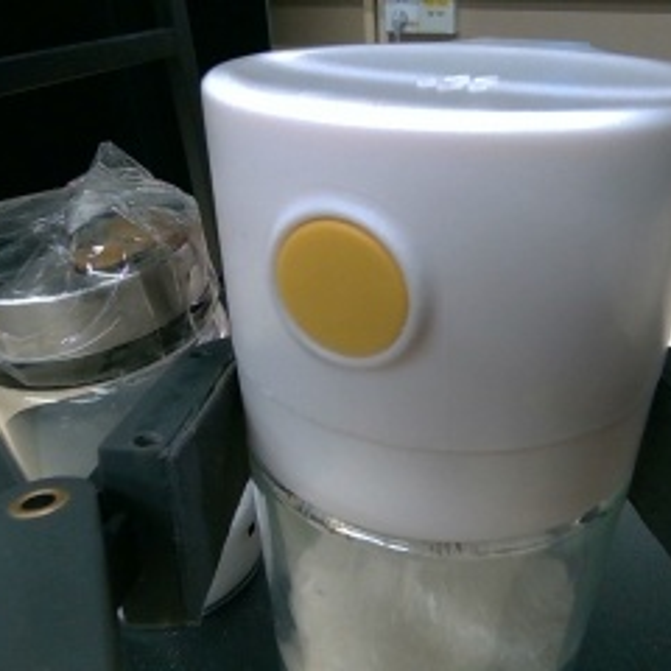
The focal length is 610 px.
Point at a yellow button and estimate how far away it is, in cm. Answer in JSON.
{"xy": [339, 272], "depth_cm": 4.8}
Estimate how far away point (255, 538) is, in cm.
17.4
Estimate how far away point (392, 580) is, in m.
0.066
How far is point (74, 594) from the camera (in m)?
0.049
